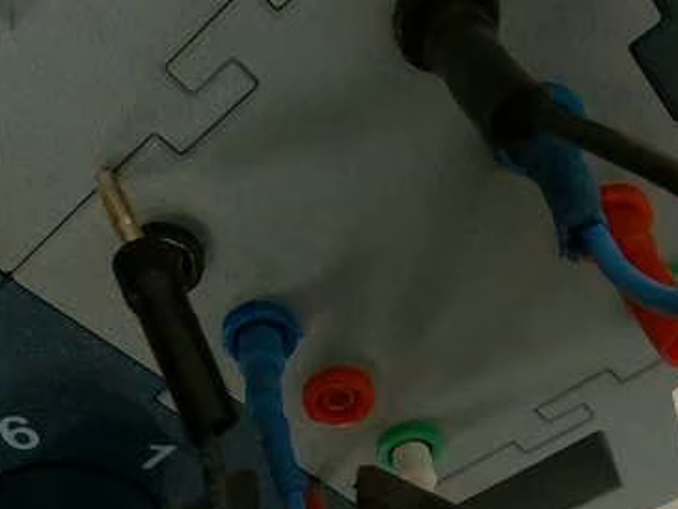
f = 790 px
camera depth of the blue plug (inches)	5.5
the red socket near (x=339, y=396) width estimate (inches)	0.5
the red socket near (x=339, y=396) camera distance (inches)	6.1
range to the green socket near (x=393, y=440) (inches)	6.4
